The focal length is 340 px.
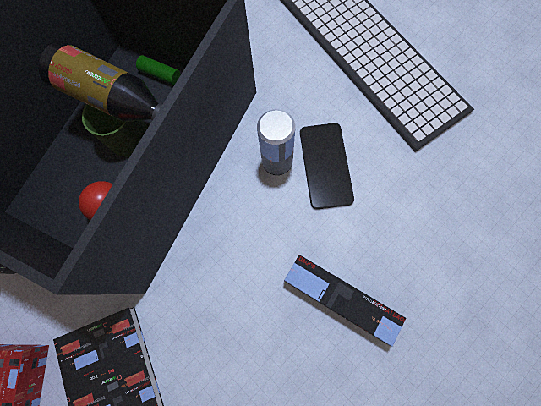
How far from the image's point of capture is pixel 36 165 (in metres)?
0.60

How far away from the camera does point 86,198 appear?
505 millimetres

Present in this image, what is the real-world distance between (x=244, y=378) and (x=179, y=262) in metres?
0.20

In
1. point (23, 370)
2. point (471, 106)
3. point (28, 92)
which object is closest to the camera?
point (23, 370)

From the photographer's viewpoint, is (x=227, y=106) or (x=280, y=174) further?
(x=280, y=174)

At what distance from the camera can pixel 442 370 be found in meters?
0.50

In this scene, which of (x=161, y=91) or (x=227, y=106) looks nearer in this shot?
(x=227, y=106)

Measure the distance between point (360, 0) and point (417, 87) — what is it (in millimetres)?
210

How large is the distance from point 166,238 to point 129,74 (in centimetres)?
24.3

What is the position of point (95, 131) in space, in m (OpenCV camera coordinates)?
(-0.287, -0.117, 0.558)

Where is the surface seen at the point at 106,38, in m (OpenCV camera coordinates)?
(-0.303, -0.303, 0.625)

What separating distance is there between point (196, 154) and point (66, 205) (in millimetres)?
267

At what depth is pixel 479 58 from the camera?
2.066ft

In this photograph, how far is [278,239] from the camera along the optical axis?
55.7cm

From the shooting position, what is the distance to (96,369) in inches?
19.57

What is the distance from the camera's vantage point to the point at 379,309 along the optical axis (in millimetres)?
488

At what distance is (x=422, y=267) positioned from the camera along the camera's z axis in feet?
1.76

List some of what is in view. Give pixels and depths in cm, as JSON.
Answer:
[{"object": "bottle", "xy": [96, 83], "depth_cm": 46.4}, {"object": "keyboard", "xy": [383, 67], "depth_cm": 61.3}, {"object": "cylinder", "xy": [157, 69], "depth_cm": 61.3}, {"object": "can", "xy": [276, 141], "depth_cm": 45.7}]
